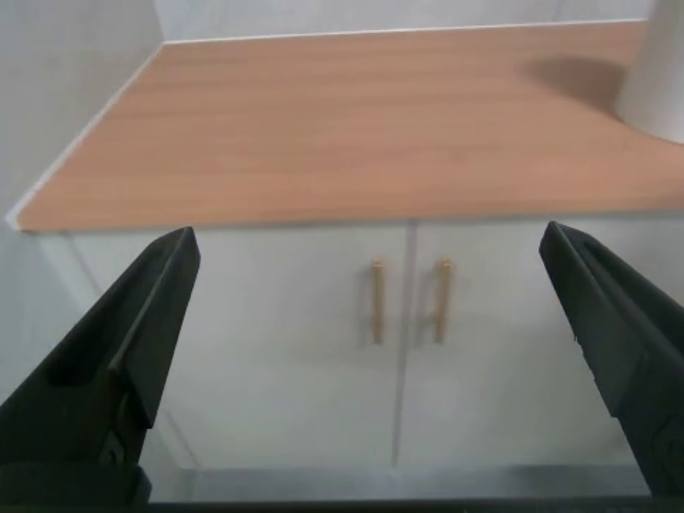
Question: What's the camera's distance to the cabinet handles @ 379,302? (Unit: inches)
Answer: Approximately 22.5 inches.

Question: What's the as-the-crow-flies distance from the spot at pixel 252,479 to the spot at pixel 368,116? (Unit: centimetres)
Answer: That's roughly 84.6 centimetres.

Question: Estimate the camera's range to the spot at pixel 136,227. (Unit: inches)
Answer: It's 19.2 inches away.

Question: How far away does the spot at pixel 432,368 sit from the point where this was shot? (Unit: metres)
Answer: Maybe 0.720 metres.

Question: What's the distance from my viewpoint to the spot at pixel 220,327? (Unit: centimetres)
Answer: 62.4 centimetres.

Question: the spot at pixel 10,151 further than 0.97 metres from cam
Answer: No.

